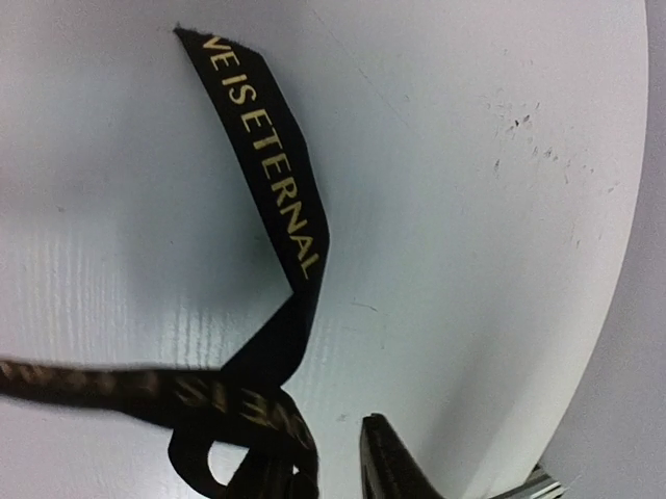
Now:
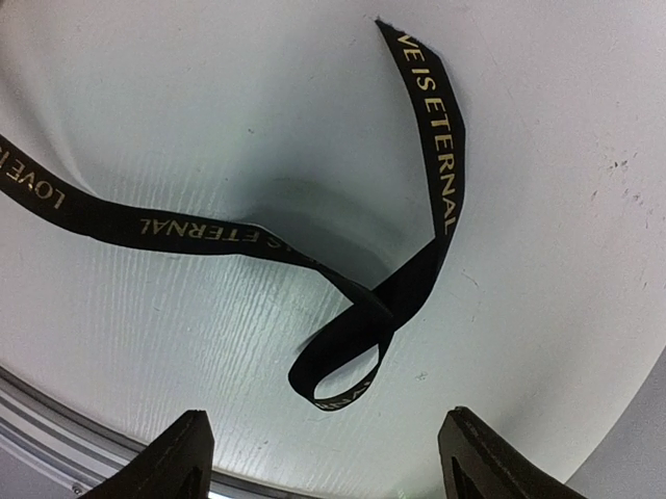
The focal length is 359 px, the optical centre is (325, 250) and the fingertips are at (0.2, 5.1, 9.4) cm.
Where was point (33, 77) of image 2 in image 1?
out of view
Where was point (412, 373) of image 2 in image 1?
[331, 417]
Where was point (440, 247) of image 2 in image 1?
[303, 298]
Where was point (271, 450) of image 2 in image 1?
out of view
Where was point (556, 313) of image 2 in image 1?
[481, 307]
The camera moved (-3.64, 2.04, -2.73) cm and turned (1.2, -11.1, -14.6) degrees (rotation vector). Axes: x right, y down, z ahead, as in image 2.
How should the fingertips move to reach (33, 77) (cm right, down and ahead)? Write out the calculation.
Match in image 1: out of view, so can't triangulate
Estimated depth ≈ 14.0 cm
Right of the camera ≈ -16.6 cm
Down from the camera ≈ -9.8 cm
Offset = (right, down, depth) - fingertips = (-16.6, -9.8, 14.0) - (0.2, 5.1, 9.4) = (-16.8, -14.9, 4.6) cm
Between the fingers? no
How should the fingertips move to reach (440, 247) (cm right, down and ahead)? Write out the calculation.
Match in image 1: (303, 298)
Lens distortion: small
With the camera's turn undone = (303, 298) rotated by (-1.2, 11.1, 14.6) degrees = (360, 308)
Shift in x = 360 - 440 = -80 px
Pixels from centre = 360 - 325 = 35 px
Depth = (focal length · move right - pixels from centre · move ahead) / shift = (359 · (-3.64) - 35 · (-2.73)) / (-80) = (-1306.76 - (-95.55)) / (-80) = -1211.21 / (-80) = 15.1 cm
Right of the camera ≈ 5.0 cm
Down from the camera ≈ -0.1 cm
Offset = (right, down, depth) - fingertips = (5.0, -0.1, 15.1) - (0.2, 5.1, 9.4) = (4.8, -5.2, 5.7) cm
Between the fingers? no
